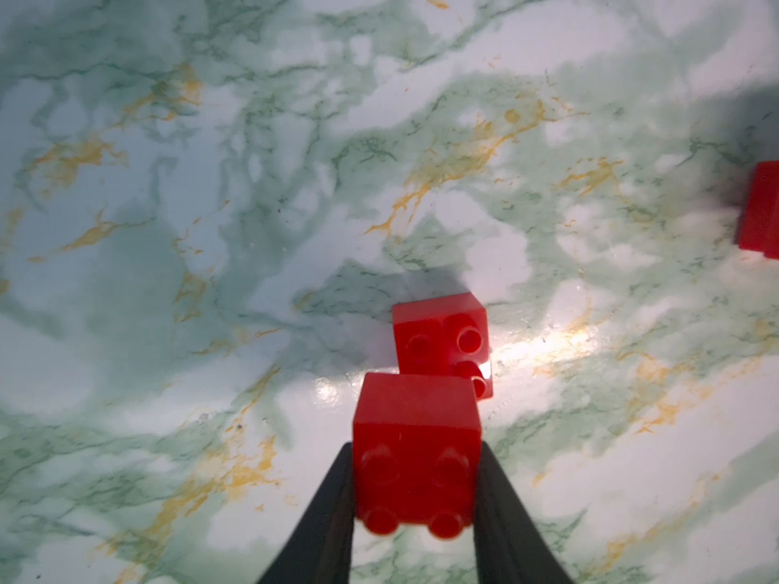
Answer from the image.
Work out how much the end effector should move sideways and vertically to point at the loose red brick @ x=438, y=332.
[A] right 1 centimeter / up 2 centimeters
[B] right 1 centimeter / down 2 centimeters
A
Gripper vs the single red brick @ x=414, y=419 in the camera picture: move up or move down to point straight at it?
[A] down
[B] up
B
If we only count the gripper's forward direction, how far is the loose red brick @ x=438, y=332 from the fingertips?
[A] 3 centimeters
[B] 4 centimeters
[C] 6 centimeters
A
